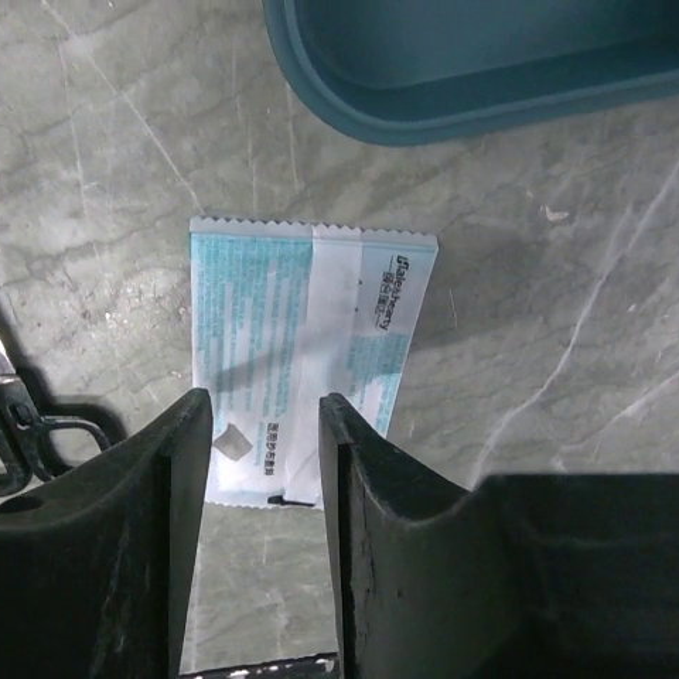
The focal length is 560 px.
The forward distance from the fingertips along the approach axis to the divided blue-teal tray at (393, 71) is 33 mm.
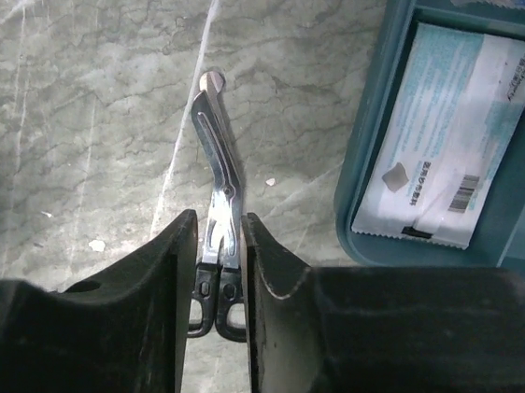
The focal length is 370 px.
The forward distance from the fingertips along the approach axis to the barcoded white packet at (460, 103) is 45 mm.
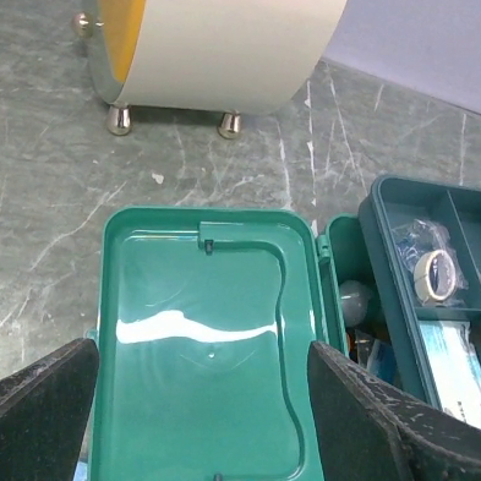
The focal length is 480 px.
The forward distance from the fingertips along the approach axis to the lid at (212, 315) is 133 mm.
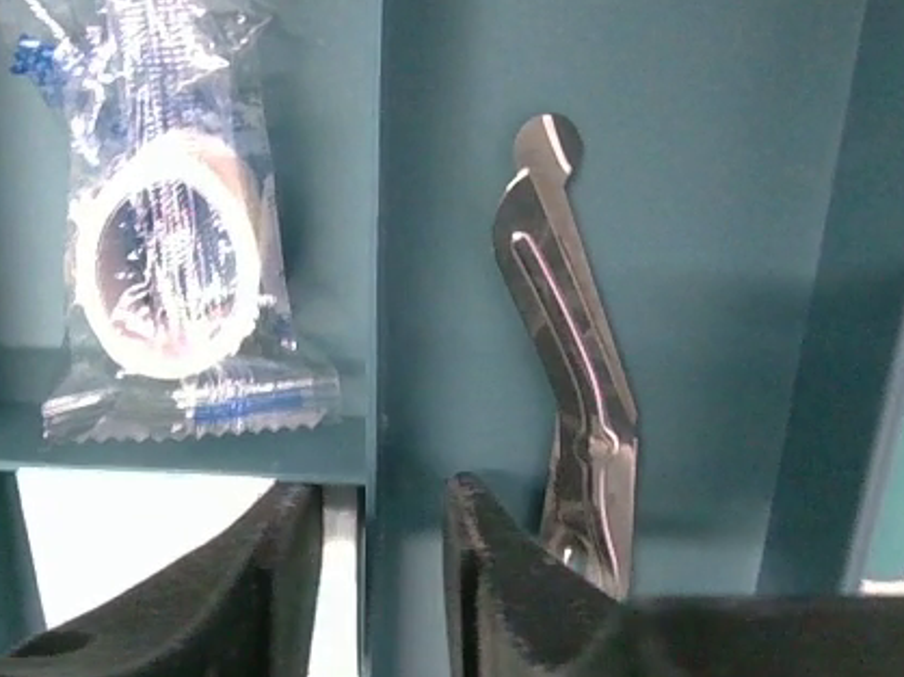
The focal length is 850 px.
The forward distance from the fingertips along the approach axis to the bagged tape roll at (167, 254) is 10 mm.
